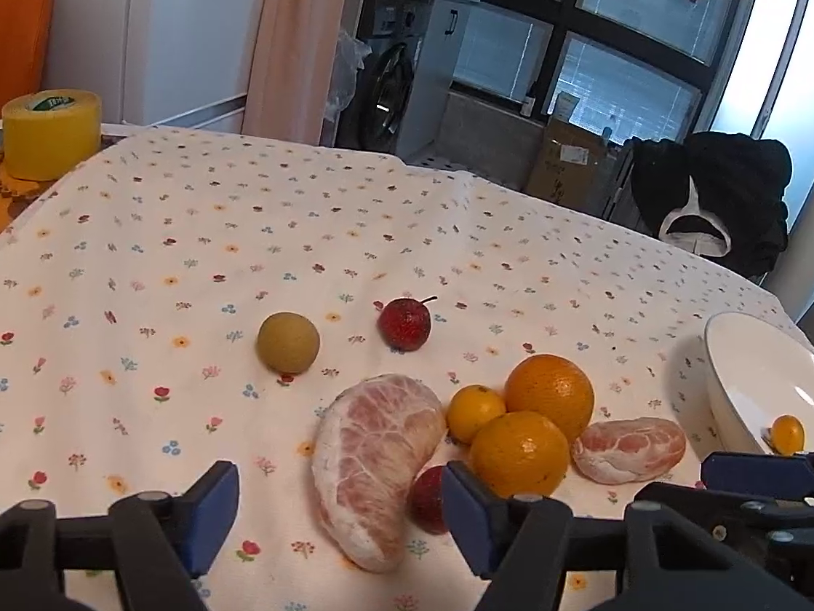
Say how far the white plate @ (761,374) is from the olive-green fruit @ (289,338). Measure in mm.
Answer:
334 millimeters
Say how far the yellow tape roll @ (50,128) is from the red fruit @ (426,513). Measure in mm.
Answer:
348 millimeters
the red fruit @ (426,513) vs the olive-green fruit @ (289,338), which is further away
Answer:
The olive-green fruit
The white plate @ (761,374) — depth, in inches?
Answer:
12.0 inches
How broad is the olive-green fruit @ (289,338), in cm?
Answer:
2.7 centimeters
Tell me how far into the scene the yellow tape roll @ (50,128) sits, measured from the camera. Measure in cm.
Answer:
32.3 centimeters
